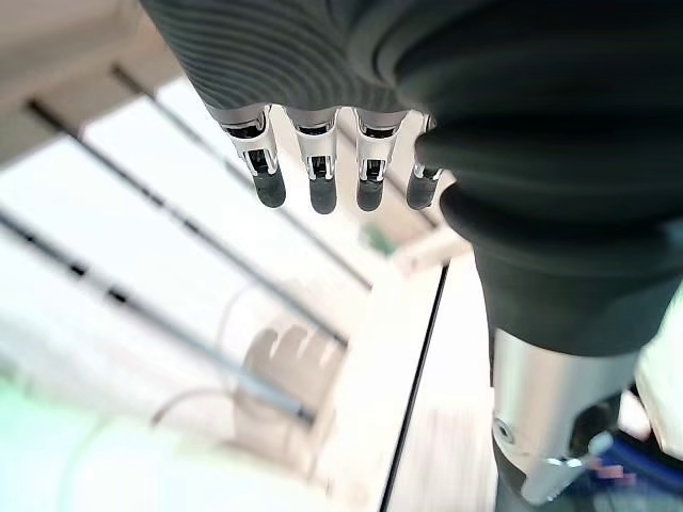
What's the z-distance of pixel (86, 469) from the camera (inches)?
approx. 4.7 in
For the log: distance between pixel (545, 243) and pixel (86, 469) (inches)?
approx. 6.4 in
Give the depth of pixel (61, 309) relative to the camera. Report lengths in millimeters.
approx. 199 mm
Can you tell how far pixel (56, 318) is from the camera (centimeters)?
approx. 19.7 cm
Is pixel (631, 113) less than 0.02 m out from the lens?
no
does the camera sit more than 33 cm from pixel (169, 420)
no
